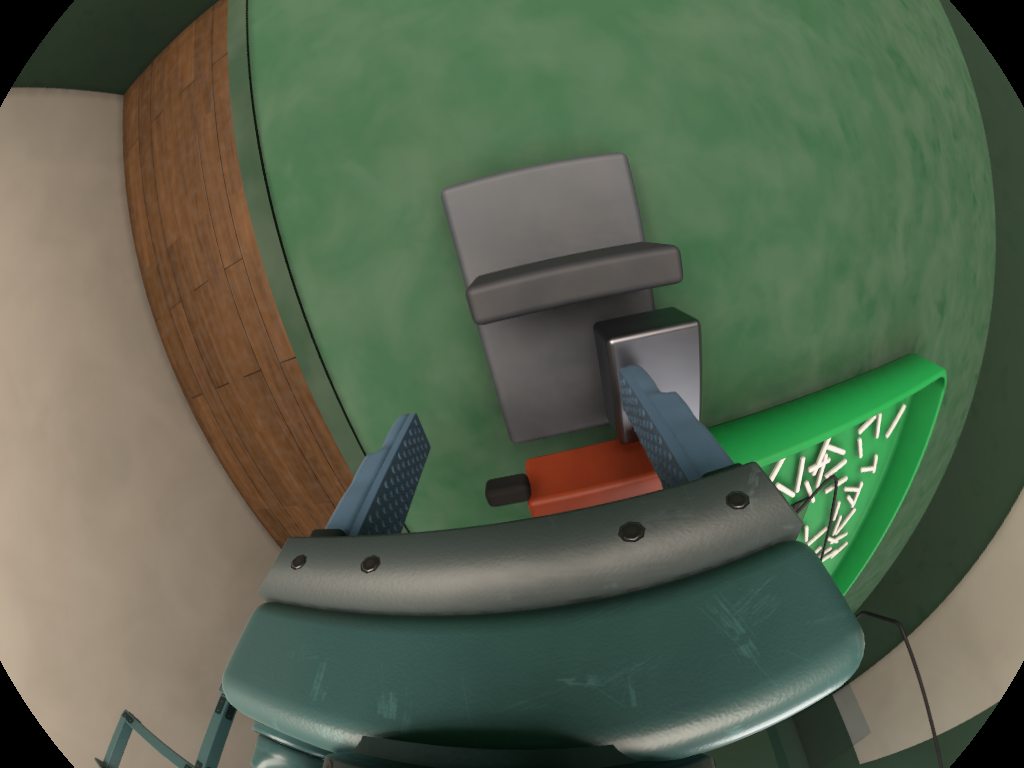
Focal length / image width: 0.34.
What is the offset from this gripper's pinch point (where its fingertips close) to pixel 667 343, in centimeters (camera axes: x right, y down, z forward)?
(6.3, -2.9, -1.4)

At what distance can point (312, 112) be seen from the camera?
13.1cm

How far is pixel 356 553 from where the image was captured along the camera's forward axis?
6.3 cm

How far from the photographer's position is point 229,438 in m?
1.126

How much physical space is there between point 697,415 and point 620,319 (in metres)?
0.060

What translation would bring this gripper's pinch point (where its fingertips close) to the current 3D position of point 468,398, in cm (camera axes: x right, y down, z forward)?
(-2.8, -0.3, 5.0)

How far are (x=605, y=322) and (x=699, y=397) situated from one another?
0.058m

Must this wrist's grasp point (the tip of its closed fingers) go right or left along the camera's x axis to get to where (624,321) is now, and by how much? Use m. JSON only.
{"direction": "right", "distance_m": 0.048}

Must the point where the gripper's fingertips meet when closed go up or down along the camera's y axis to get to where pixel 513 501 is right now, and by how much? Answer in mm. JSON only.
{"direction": "down", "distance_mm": 40}

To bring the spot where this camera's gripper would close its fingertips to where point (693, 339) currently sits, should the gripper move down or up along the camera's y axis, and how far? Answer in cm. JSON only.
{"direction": "up", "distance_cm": 3.1}

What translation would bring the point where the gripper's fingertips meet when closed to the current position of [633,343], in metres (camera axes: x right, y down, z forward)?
(0.047, -0.028, -0.014)

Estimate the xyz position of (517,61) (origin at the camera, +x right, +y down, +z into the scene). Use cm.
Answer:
(0.3, -16.4, 12.5)

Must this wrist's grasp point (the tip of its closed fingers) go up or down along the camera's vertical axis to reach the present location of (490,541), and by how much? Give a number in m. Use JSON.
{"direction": "down", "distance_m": 0.018}

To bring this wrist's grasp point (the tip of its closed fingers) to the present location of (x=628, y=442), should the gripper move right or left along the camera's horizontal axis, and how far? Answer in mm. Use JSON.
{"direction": "right", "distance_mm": 52}

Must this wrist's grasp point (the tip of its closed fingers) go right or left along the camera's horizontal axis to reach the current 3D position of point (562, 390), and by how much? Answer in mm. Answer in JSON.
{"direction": "right", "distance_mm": 23}

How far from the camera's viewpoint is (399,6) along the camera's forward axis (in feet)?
0.344

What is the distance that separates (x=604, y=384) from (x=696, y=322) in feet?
0.177

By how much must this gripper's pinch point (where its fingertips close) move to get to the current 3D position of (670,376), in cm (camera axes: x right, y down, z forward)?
(6.7, -1.5, -0.8)

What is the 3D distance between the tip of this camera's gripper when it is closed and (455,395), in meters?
0.061

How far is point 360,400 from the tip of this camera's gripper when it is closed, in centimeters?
10.9
